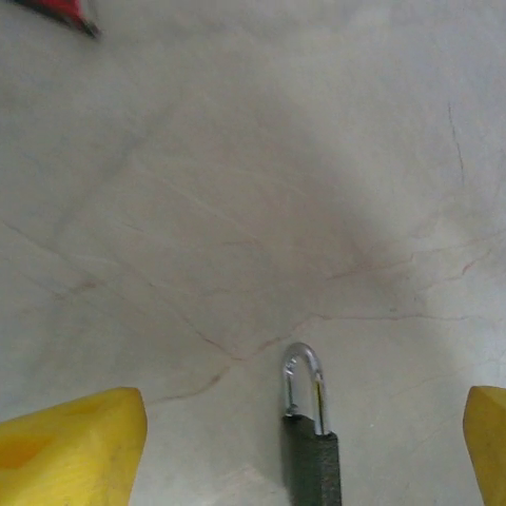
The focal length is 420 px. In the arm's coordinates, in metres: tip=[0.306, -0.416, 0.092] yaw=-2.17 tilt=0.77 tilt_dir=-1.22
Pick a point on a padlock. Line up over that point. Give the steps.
Padlock: at (311, 442)
Spot straight below the gripper: (213, 375)
Gap right in the image ≈ 0.028 m
Gap up in the image ≈ -0.021 m
Image right, in the arm's axes = (cos(yaw), sin(yaw)) = (cos(-2.17), sin(-2.17)) = (-0.564, -0.826)
Image up, in the arm's axes = (-sin(yaw), cos(yaw)) = (0.826, -0.564)
Move = gap right × image right + gap up × image up = 0.028 × (-0.564, -0.826) + (-0.021) × (0.826, -0.564) = (-0.033, -0.011) m
Target = tip + move = (0.306, -0.416) + (-0.033, -0.011) = (0.273, -0.427) m
Distance to move = √((-0.033)² + (-0.011)²) = 0.035 m
Lined up before the move (within 0.02 m)? 0.035 ≥ 0.02, so no
